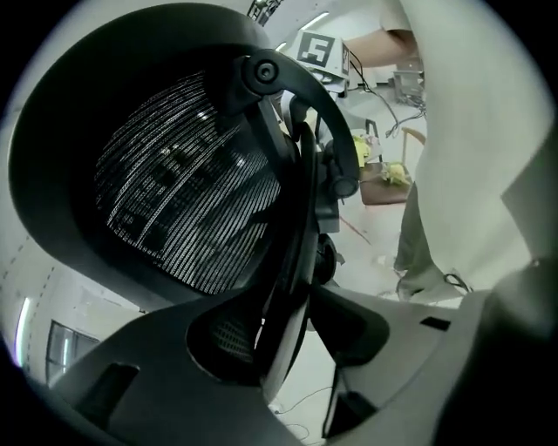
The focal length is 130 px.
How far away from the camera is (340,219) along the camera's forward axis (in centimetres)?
124.7

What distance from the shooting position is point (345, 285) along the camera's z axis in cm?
92.9
